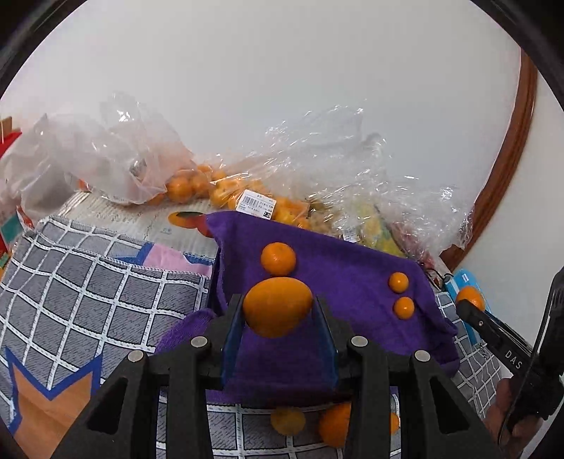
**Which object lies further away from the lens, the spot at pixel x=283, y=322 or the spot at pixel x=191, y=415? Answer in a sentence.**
The spot at pixel x=283, y=322 is more distant.

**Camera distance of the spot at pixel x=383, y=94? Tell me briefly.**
Somewhere near 29.8 cm.

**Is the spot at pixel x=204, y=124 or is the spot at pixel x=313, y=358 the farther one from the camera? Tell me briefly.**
The spot at pixel x=204, y=124.

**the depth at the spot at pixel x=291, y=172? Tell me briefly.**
Around 32.8 cm.

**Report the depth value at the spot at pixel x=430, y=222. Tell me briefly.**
Looks like 31.3 cm.

